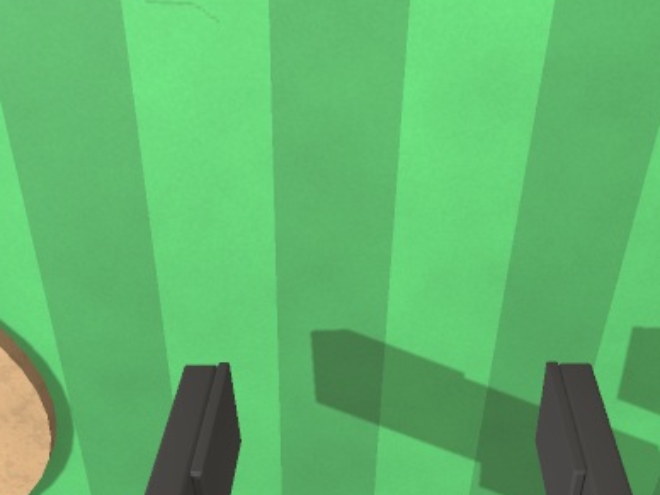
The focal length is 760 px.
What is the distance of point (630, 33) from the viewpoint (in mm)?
131

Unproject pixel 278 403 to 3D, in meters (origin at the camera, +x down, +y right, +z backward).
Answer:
(0.037, -0.012, -0.189)

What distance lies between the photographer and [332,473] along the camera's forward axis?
20.3 cm

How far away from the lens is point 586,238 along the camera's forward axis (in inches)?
6.18

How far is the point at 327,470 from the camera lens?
0.664 feet

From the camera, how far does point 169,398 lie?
189mm

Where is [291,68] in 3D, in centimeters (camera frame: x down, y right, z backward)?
(-3.2, -0.7, -13.8)

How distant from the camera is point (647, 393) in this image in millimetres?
183

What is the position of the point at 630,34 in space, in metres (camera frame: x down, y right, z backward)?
(-0.038, 0.054, -0.131)

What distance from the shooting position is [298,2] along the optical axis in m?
0.131

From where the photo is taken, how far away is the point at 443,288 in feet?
0.545

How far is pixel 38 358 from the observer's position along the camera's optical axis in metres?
0.182
